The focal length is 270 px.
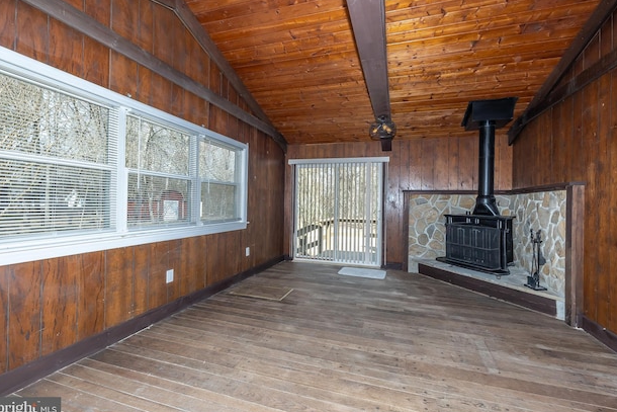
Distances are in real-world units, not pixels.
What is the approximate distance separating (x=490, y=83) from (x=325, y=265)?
12.4 feet

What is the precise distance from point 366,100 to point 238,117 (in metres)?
1.88

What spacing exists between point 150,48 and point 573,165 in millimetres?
4419

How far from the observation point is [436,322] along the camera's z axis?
8.95 feet

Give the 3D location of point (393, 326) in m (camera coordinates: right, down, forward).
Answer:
(0.83, 1.16, 2.64)

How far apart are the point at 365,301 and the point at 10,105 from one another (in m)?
3.47

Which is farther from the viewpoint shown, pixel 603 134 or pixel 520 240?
pixel 520 240

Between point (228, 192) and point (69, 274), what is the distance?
209 cm

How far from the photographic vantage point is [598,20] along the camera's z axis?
241cm

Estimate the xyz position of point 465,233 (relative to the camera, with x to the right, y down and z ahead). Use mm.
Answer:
(2388, 414, 4110)

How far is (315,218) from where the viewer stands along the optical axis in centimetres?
550

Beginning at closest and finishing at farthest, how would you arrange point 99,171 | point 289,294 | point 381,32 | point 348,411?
1. point 348,411
2. point 99,171
3. point 381,32
4. point 289,294

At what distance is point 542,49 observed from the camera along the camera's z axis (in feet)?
9.34

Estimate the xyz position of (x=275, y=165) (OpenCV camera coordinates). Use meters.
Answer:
(-0.62, -0.77, 5.20)

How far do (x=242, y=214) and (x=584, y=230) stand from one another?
13.1 feet

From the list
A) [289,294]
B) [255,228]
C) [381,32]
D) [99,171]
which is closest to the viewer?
[99,171]

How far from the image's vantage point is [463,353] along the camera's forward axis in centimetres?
215

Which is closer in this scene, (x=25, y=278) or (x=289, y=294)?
(x=25, y=278)

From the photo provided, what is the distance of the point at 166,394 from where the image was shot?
1.71 metres

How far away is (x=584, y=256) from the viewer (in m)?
2.65

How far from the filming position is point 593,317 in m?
2.45

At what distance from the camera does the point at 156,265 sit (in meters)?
2.72

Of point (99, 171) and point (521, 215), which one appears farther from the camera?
point (521, 215)
